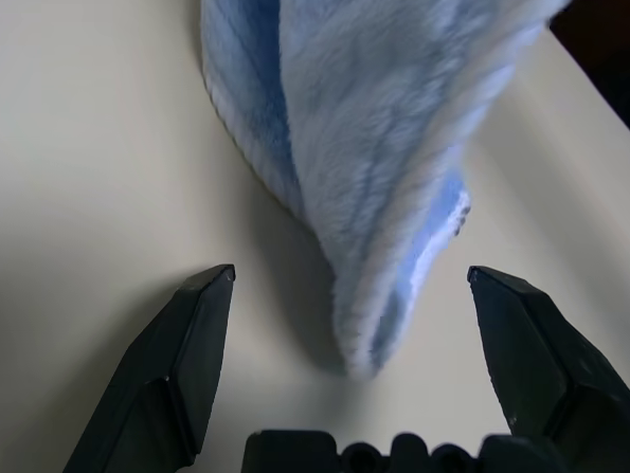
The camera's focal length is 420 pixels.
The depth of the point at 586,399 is 7.1 cm.
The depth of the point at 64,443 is 9.4 cm.
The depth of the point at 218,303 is 10.5 cm.
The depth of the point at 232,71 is 16.0 cm.
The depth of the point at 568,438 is 7.6 cm.
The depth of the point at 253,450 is 6.0 cm.
